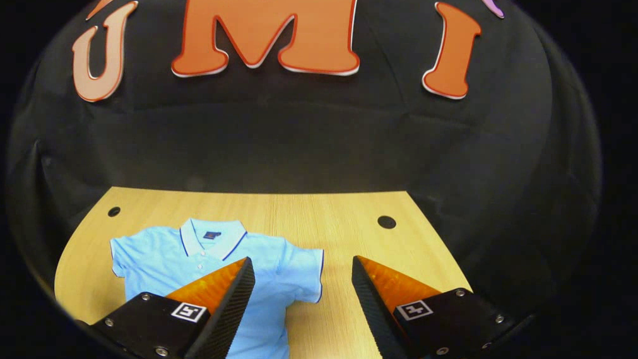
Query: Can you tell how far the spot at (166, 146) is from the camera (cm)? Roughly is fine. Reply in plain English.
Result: The estimated depth of the spot at (166, 146) from the camera is 39 cm.
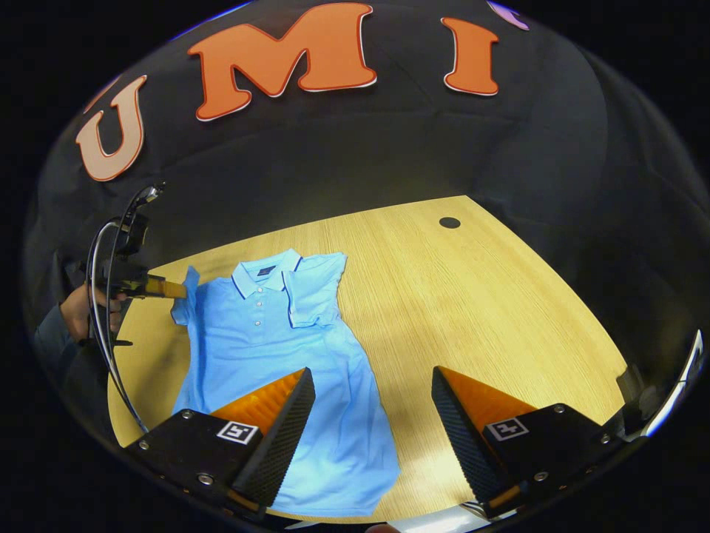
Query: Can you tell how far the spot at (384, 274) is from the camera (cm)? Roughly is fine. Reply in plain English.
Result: The estimated depth of the spot at (384, 274) from the camera is 42 cm.
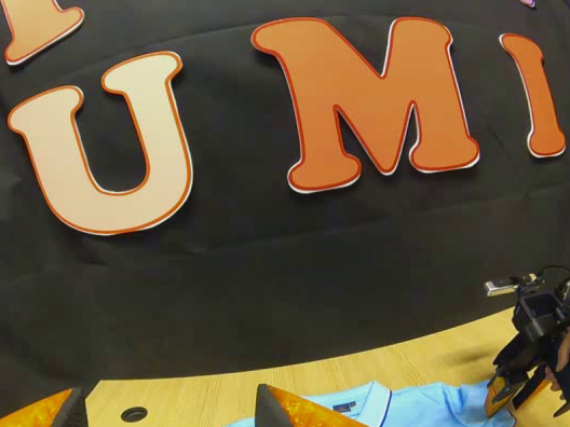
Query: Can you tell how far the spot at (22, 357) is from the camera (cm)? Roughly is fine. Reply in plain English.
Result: The estimated depth of the spot at (22, 357) from the camera is 53 cm.
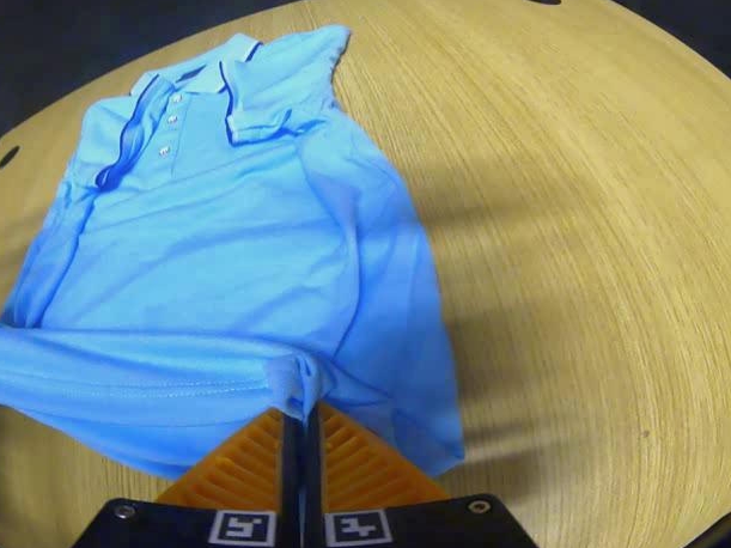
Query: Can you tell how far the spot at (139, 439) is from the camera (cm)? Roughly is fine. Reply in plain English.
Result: The estimated depth of the spot at (139, 439) from the camera is 15 cm.
